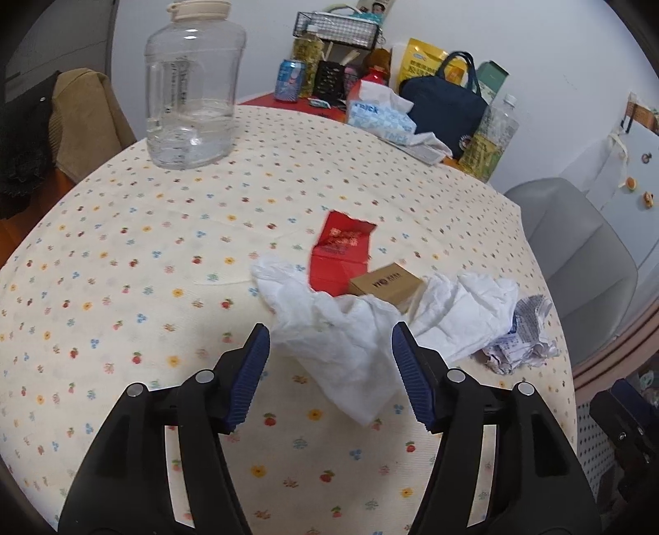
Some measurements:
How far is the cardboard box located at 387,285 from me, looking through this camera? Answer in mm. Around 157 mm.
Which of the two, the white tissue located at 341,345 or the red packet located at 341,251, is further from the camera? My answer is the red packet.
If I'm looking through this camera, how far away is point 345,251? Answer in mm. Maybe 198 mm.
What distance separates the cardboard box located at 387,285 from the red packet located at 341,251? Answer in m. Looks like 0.053 m.
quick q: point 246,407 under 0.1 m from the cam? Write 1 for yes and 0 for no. 1
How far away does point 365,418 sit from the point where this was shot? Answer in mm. Approximately 124 mm.
